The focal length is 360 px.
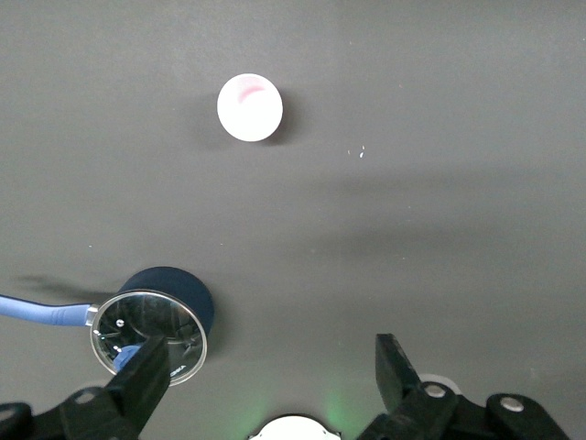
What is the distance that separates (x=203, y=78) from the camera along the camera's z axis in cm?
47.6

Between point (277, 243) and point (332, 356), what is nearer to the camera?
point (277, 243)

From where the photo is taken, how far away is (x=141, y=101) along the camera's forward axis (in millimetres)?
485

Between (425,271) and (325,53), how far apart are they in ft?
1.20

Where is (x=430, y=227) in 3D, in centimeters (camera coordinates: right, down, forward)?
(21.0, 0.6, 55.2)

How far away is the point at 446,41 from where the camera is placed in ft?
1.51

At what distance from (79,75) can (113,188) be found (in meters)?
0.16

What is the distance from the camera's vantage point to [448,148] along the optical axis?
51.0 cm

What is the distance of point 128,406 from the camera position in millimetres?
116

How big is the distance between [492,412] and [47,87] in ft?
1.96

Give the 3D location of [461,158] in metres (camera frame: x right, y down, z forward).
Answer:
(0.242, -0.096, 0.514)

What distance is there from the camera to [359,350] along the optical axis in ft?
2.08

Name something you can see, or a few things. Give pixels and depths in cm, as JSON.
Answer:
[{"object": "cup", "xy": [250, 107], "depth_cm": 46.4}]

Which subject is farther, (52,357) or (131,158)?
(52,357)

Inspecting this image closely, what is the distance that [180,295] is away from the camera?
1.739 ft

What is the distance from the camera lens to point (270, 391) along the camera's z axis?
0.67 metres

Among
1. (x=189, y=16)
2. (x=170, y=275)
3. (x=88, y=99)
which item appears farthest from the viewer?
(x=170, y=275)

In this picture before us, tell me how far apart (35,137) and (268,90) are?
0.34 m
